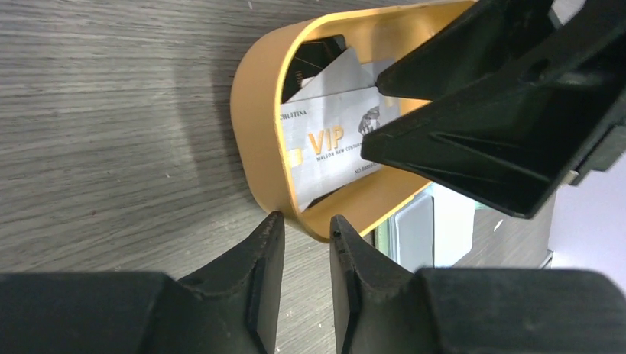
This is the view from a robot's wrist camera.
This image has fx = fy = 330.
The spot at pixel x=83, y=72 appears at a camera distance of 0.113 m.
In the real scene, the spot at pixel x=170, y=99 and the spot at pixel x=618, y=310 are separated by 0.142 m, point to point.
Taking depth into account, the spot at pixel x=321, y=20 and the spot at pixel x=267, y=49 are 0.023 m apart.
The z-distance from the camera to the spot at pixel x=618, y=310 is 0.032 m.
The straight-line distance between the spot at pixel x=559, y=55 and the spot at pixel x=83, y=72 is 0.157 m.
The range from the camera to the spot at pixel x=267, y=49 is 0.126 m.
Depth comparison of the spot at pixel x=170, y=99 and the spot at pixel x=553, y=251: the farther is the spot at pixel x=553, y=251.
